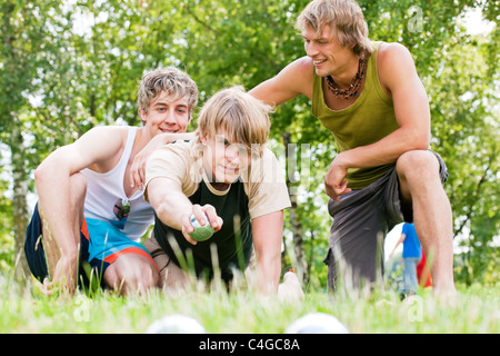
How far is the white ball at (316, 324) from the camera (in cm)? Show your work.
Edge pixels: (284, 331), (348, 331)
Actual span: about 21.5 cm
Apparent span = 348 - 284 = 64 px
Focal length: about 550 px
Distance = focal length * actual span / apparent span = 550 * 21.5 / 64 = 184.8 cm
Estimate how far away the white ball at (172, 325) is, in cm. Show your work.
Edge pixels: (146, 329), (205, 329)
Actual span: about 20.0 cm
Apparent span = 205 - 146 = 59 px
Distance = focal length * actual span / apparent span = 550 * 20.0 / 59 = 186.4 cm
